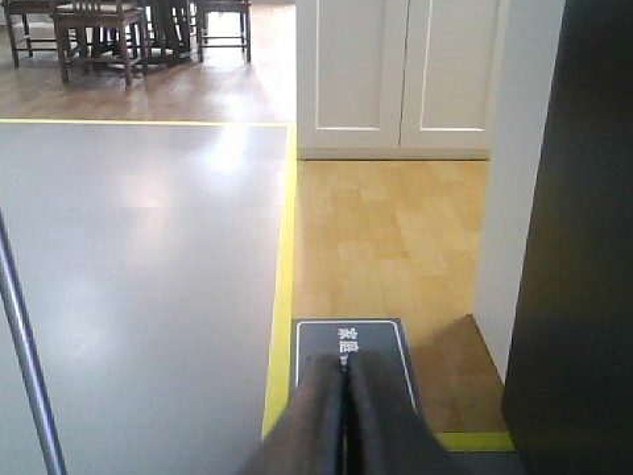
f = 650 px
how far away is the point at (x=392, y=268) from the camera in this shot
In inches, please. 83.4 in
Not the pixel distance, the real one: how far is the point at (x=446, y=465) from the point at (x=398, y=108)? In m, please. 3.039 m
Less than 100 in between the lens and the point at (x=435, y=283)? yes
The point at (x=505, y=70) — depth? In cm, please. 154.8 cm
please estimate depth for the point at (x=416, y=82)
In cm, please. 296.9 cm
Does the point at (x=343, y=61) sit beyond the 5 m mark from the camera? no
